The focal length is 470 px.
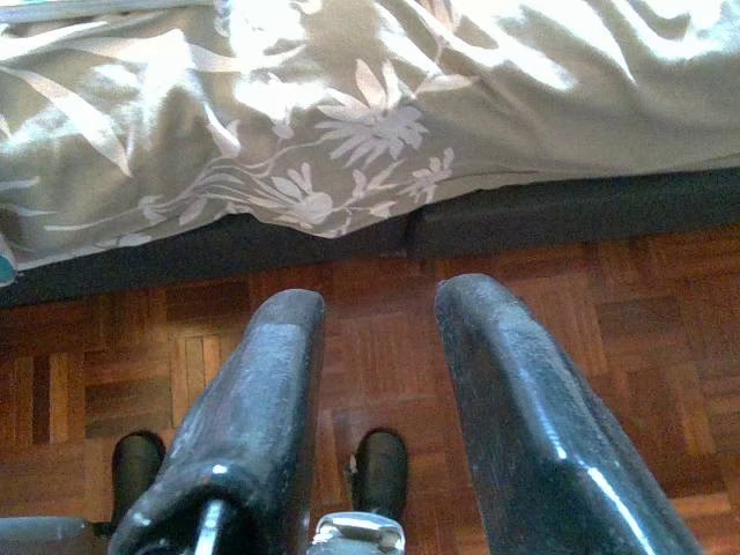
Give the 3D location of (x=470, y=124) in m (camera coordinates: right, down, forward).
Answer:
(0.079, -0.118, 0.360)

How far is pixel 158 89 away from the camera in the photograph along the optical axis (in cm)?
30.9

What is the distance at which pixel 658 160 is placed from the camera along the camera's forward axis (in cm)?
43.2

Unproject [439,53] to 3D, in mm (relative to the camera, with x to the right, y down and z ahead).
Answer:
(50, -154, 319)

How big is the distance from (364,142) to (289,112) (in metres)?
0.063

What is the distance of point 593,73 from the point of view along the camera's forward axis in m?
0.333

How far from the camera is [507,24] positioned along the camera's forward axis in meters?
0.317

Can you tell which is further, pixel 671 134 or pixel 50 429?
pixel 50 429

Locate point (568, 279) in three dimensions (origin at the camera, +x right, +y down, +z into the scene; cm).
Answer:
(32.0, 0.6, 74.0)

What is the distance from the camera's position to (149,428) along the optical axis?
695 mm

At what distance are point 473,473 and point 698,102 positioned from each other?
0.412 metres

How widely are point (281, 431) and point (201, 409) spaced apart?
12 mm

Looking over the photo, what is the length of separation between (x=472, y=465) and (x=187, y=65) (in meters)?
0.315

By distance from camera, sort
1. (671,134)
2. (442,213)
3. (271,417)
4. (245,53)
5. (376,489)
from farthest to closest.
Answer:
(376,489)
(442,213)
(671,134)
(245,53)
(271,417)

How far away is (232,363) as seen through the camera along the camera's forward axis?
0.222 feet

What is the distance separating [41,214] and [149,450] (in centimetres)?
42.1

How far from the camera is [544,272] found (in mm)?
742

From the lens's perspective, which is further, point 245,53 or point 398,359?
point 398,359

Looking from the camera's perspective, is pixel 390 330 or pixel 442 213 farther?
pixel 390 330

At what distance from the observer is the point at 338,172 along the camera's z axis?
0.384 m

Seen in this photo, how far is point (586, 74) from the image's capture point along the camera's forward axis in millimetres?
333

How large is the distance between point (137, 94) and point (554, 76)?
0.962 feet

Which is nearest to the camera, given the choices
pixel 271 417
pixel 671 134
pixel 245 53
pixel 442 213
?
pixel 271 417
